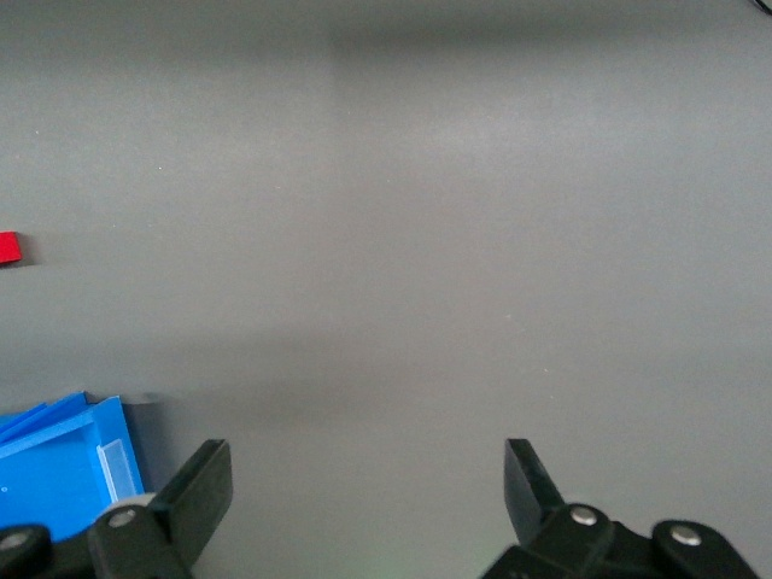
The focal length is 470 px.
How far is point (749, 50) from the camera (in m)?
0.52
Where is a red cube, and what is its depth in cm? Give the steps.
Pixel: (9, 244)
Endpoints: (10, 232), (10, 262)
Span in the image = 262 - 232 = 30 px
True span ≈ 3.7 cm
Distance = focal length × true span / span in the image = 470 × 3.7 / 30 = 58.0 cm
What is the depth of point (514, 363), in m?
0.59
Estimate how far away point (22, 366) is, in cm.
60.1
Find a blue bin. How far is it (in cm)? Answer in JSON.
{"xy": [68, 461], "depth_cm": 58.5}
